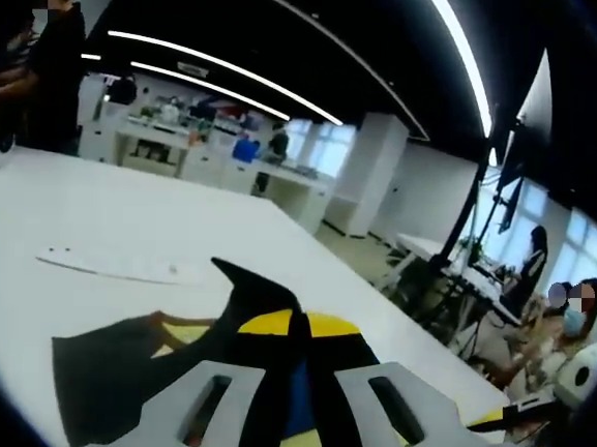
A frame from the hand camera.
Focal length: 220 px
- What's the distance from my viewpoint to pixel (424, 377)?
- 270 millimeters.
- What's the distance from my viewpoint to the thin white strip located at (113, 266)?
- 243 millimeters.
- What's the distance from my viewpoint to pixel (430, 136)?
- 3845 millimeters.
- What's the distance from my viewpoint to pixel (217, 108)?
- 4711 millimeters.
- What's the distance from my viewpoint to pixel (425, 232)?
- 3795 millimeters.
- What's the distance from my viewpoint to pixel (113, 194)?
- 427 millimeters.
